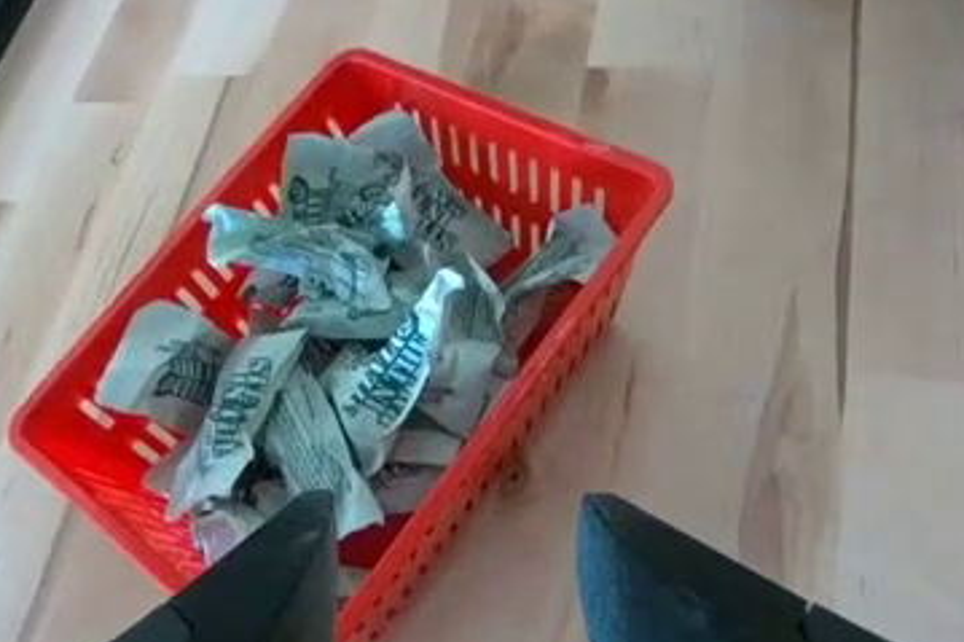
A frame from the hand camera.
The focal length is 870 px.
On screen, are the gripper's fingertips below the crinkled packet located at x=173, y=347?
yes
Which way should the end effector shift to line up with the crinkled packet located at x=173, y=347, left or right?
left
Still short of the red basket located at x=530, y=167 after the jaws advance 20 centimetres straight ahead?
no
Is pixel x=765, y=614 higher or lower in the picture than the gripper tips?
lower
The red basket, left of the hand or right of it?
right
